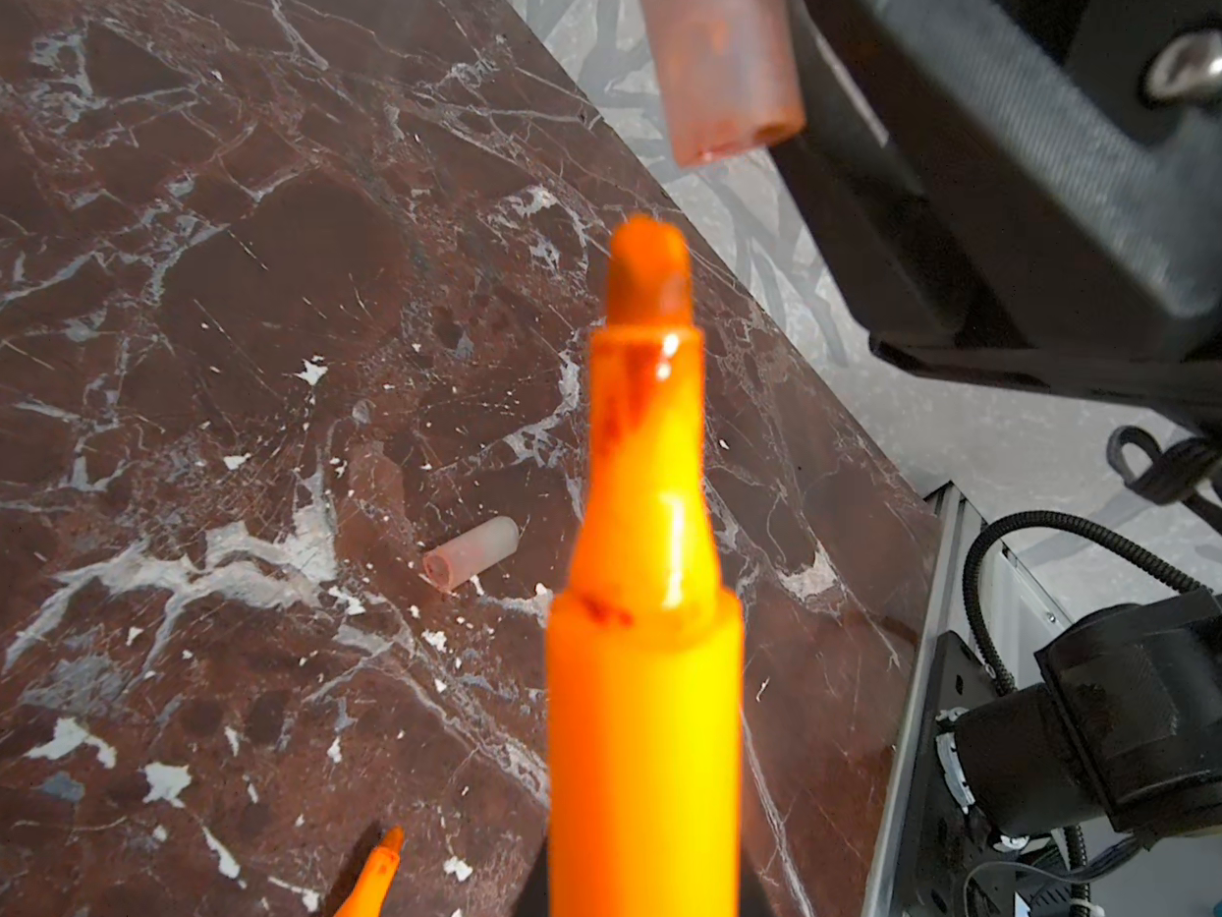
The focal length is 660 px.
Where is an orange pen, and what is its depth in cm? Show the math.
Location: (641, 693)
Edges: (546, 636), (744, 636)
Size in pixels = 744 - 546 = 198 px
Physical size ≈ 1.5 cm
Distance from the camera = focal length * physical size / size in pixels = 660 * 1.5 / 198 = 5.0 cm
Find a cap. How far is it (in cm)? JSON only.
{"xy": [717, 29], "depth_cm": 6.9}
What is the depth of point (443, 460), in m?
0.276
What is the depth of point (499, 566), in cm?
26.6
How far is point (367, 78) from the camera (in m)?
0.391
